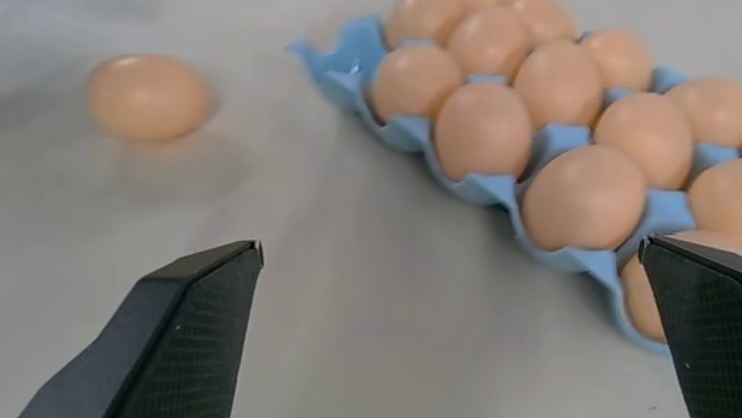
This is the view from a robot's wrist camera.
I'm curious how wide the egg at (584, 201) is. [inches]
2 inches.

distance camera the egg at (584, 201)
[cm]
20 centimetres.

